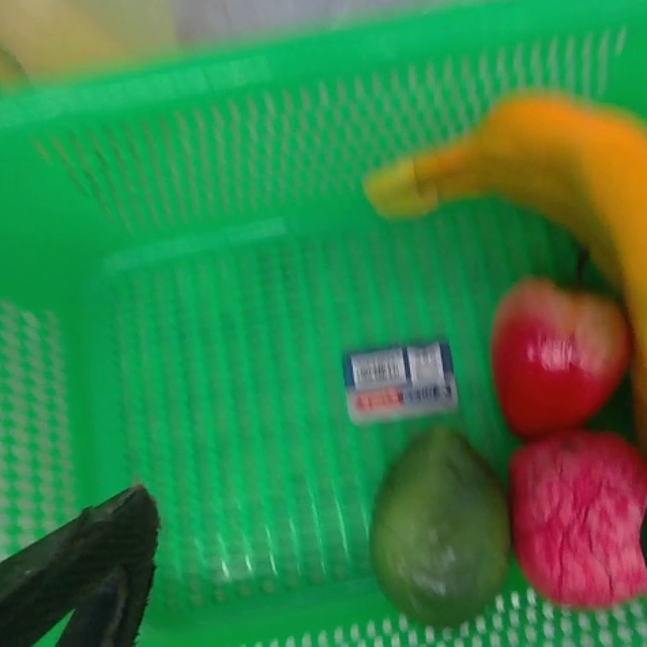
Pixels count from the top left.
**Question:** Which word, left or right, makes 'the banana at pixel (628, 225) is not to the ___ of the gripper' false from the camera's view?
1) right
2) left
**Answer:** 1) right

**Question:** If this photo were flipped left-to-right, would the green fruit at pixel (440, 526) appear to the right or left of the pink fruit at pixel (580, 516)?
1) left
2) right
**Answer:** 2) right

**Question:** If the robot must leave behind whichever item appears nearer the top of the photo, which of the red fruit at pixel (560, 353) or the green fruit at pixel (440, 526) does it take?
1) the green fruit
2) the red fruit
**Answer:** 1) the green fruit

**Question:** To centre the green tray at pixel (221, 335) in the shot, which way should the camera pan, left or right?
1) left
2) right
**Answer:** 1) left

